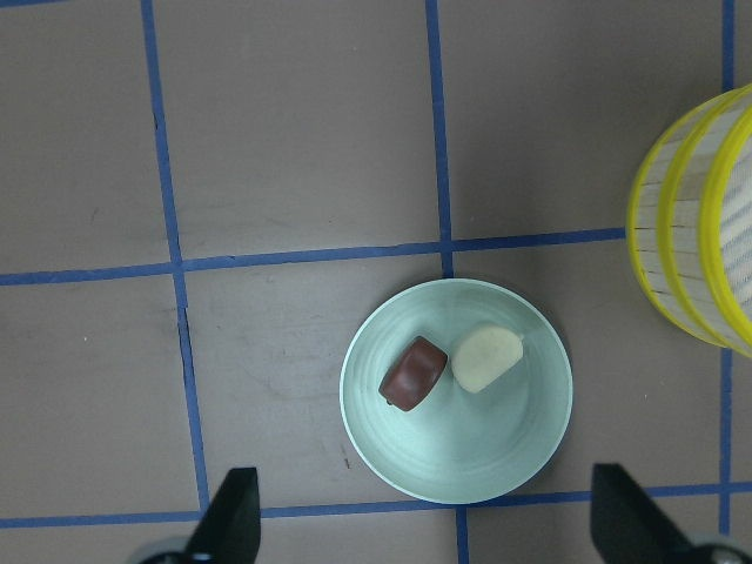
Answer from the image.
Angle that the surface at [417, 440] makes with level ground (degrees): 7 degrees
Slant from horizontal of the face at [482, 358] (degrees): 14 degrees
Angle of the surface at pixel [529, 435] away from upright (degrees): 53 degrees
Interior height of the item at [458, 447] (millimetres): 24 mm
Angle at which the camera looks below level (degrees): 82 degrees
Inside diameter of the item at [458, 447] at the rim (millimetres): 188 mm
